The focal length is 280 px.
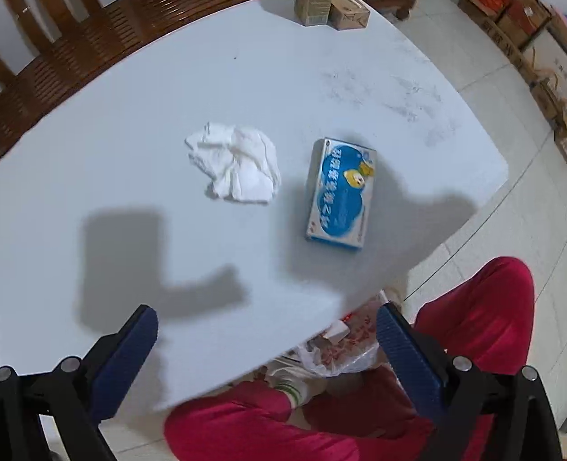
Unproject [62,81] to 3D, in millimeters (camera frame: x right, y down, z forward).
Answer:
(-688, -478, 563)

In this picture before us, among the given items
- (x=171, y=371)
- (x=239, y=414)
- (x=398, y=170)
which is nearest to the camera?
(x=171, y=371)

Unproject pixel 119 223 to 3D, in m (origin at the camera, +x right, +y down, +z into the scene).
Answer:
(-0.190, -0.009, 0.279)

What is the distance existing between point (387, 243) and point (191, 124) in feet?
0.879

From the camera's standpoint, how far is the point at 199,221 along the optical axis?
0.284 meters

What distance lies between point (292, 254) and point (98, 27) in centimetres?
104.9

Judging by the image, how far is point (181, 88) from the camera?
313mm

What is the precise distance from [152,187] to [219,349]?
195 mm

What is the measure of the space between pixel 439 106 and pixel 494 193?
0.493ft

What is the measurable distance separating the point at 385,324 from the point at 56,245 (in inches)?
14.80

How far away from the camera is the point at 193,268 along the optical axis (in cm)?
27.6

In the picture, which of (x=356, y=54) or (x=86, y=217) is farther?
(x=356, y=54)

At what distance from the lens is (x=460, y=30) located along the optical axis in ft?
3.509

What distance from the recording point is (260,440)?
0.979 feet

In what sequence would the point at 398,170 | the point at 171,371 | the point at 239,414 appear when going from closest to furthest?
1. the point at 171,371
2. the point at 398,170
3. the point at 239,414

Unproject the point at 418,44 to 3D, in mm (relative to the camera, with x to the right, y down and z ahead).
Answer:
(678, -896, 998)

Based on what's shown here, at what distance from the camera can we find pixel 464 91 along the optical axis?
3.153 ft

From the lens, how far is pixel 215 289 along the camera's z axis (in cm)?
27.4

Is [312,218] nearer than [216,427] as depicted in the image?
Yes

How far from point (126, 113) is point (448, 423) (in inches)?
16.41

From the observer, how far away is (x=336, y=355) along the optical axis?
59.0 cm

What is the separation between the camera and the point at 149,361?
0.256 metres
